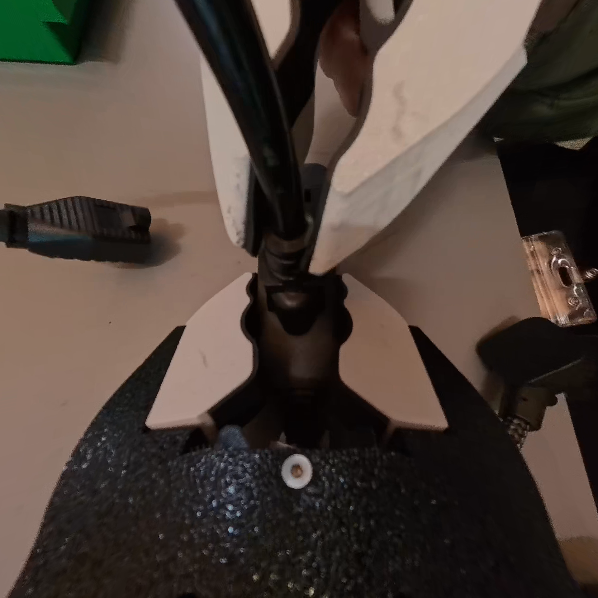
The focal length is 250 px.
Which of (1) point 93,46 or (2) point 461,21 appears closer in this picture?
(2) point 461,21

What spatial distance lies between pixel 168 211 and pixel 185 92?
97 mm

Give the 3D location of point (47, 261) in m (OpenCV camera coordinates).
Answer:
(-0.147, -0.022, 0.147)

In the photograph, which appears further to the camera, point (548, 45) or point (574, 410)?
point (574, 410)

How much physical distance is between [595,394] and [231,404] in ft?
0.759

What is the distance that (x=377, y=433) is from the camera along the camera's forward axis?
0.213 ft

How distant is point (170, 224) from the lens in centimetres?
15.6

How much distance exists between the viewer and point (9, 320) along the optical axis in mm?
138

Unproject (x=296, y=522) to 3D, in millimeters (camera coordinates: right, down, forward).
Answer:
(0, 38, 43)

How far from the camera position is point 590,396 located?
11.2 cm

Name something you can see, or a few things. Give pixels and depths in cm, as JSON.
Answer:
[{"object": "spare ribbed black connector", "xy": [84, 223], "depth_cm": 11.2}, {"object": "beige tabletop", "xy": [81, 323], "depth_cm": 13.9}]

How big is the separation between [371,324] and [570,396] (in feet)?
0.351

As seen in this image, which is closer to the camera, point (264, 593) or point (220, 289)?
point (264, 593)

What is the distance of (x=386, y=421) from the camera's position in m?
0.062

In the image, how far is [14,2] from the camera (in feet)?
0.480

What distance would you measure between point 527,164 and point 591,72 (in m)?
0.095

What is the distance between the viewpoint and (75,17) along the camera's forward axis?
0.587 ft

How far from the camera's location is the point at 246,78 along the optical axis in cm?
3.6
